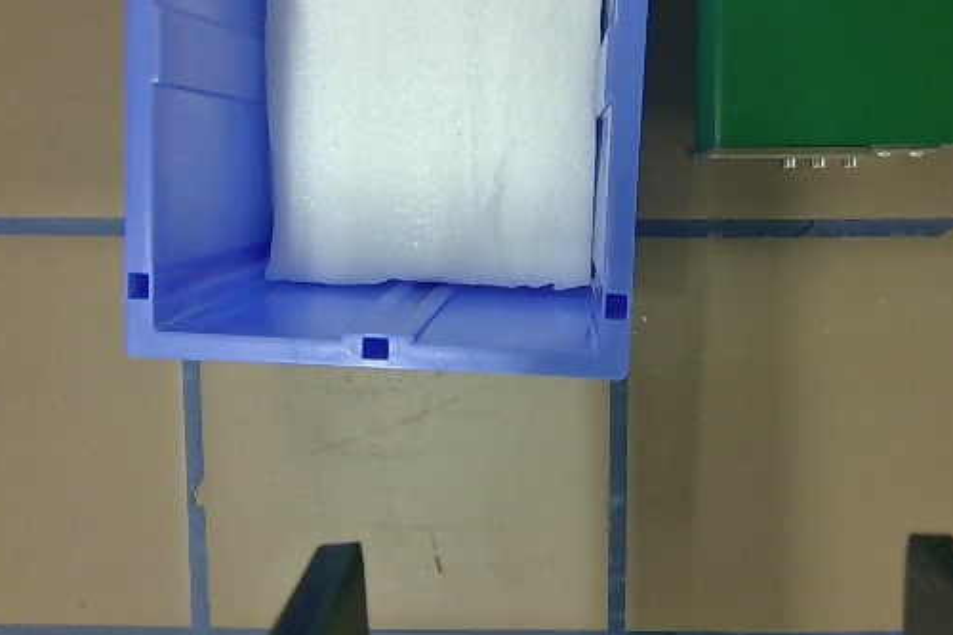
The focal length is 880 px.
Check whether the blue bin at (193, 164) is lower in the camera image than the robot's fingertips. no
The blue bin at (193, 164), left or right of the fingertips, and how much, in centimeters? left 17.2cm
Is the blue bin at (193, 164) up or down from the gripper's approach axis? up
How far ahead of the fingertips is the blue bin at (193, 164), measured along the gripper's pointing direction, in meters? about 0.228m
